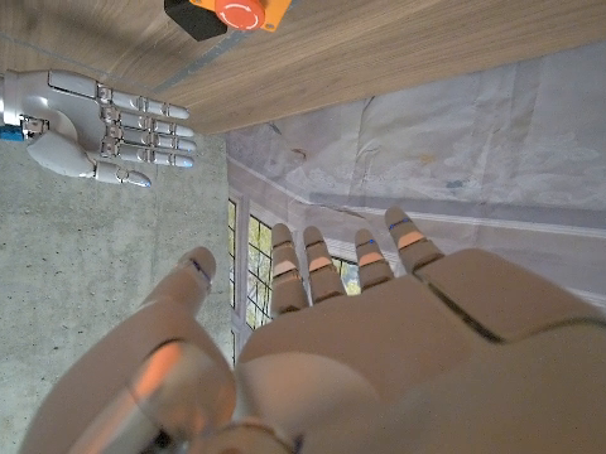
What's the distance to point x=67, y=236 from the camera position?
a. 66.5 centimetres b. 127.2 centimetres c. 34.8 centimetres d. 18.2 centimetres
a
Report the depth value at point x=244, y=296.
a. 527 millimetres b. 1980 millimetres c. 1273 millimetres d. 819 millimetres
d
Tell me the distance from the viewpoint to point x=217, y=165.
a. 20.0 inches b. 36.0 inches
b
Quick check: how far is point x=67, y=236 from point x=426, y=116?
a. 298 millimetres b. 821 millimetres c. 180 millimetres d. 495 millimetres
b
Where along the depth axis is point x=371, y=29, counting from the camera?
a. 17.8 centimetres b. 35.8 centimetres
b
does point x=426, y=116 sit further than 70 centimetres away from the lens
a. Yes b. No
b
